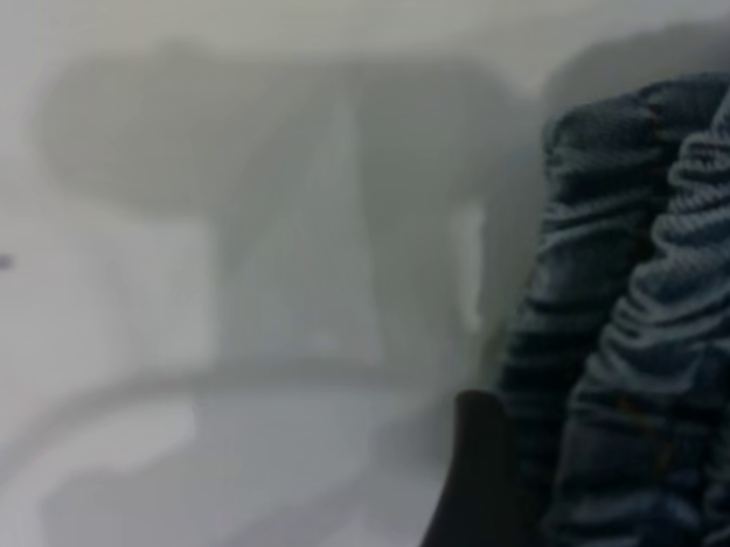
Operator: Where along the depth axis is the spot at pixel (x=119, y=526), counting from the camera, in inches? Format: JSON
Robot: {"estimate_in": 5.2}
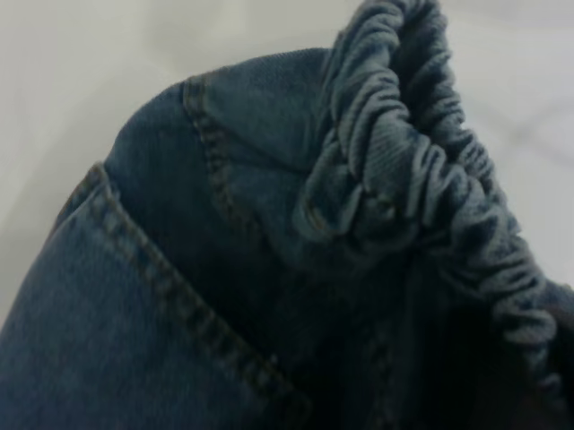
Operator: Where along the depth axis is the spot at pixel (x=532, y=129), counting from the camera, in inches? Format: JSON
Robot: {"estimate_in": 10.1}
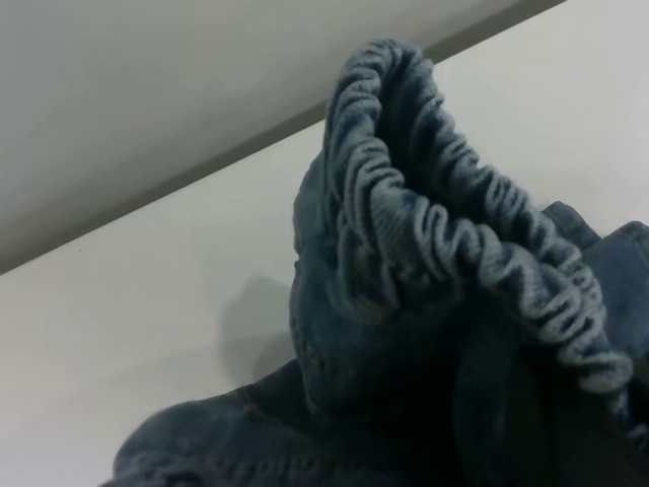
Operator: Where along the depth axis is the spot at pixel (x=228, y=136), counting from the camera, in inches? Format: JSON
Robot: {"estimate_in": 21.5}
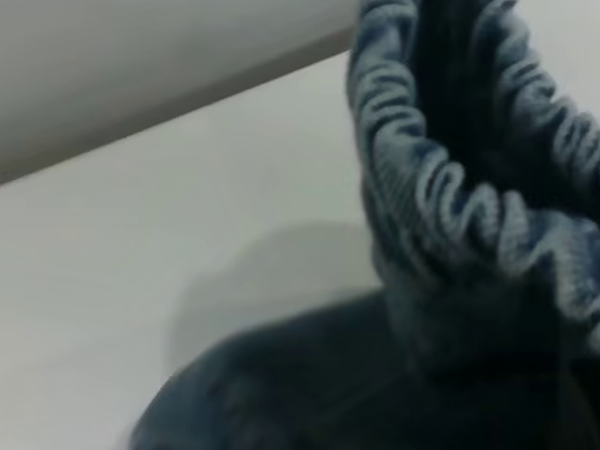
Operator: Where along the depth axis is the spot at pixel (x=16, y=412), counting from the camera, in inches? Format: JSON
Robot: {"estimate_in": 14.5}
